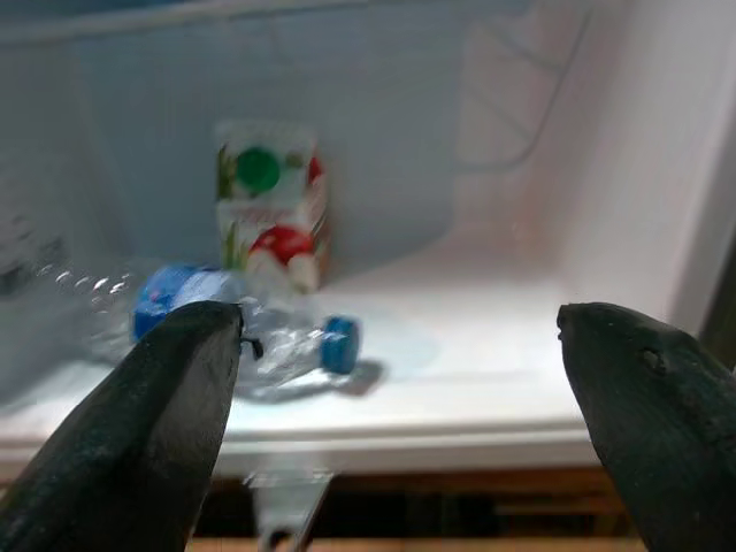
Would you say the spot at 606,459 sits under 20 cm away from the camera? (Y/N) Y.
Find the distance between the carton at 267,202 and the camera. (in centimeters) Roughly 30.8 cm.
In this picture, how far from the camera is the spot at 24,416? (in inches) Roughly 9.9 in.
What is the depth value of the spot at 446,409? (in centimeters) Roughly 22.5 cm.
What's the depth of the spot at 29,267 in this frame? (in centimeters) Roughly 29.6 cm.
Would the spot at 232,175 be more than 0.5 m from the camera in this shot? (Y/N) N.
